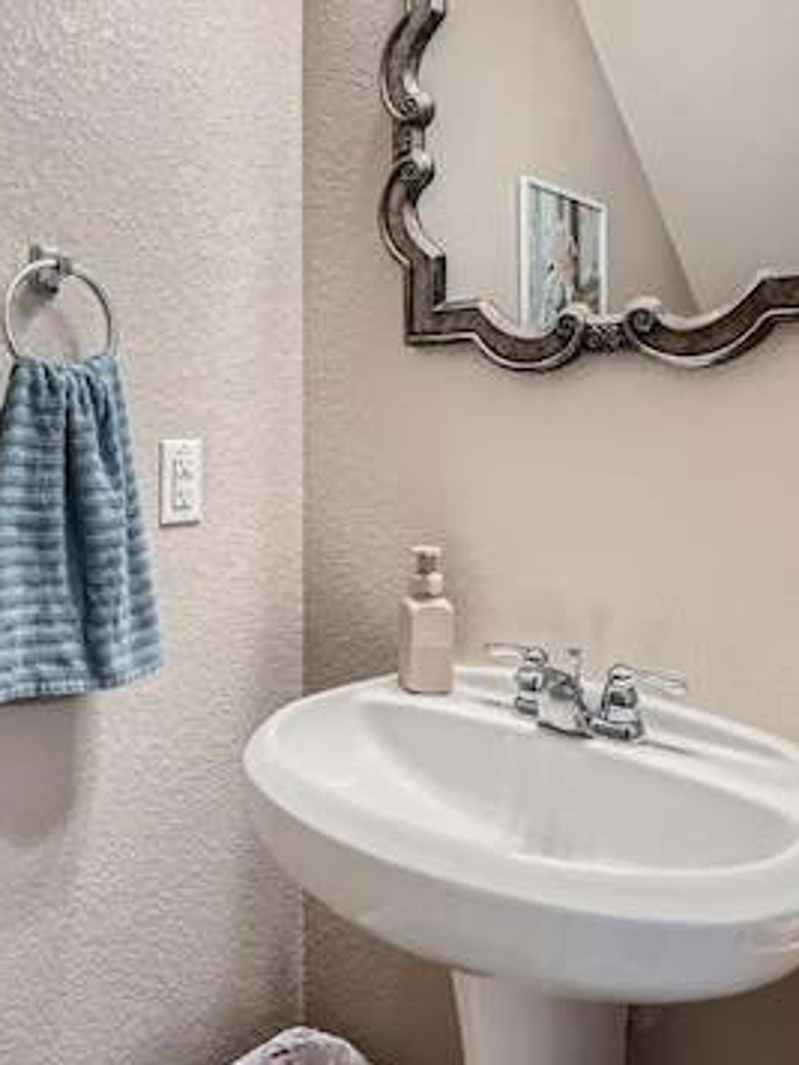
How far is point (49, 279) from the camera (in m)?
1.156
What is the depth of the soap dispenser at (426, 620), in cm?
124.2
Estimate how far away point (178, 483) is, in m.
1.322
